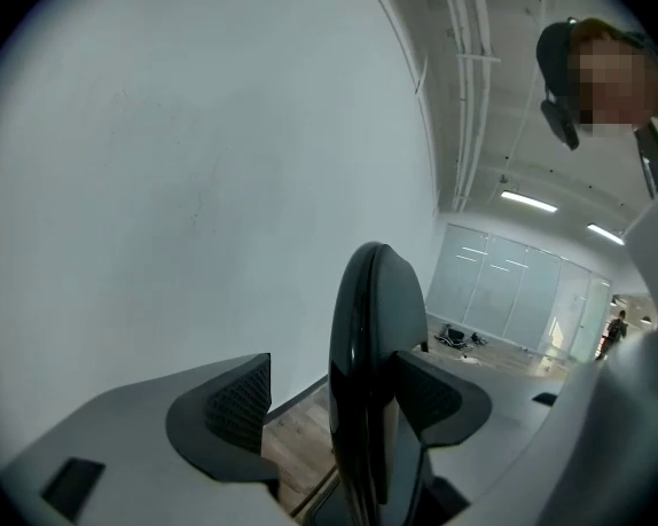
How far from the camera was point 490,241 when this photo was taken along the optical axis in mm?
3200

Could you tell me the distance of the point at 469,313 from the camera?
3407mm

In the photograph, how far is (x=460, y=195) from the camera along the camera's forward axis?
2.905m

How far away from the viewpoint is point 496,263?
308.9 centimetres

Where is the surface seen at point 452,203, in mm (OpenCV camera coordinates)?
(2796, -1398, 3352)

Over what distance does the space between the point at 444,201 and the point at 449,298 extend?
2462mm

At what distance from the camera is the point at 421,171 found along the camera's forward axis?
1.405 metres

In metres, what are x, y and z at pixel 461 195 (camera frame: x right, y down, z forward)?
(2.685, -1.421, 2.901)

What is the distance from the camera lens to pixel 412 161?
3.642 ft

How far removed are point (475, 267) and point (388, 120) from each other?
4.261 m

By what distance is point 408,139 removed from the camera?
95.3 cm

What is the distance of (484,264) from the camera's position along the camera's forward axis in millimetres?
3267

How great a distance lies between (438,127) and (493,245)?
2987 mm

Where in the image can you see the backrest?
(376, 322)

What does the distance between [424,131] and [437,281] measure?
3592mm
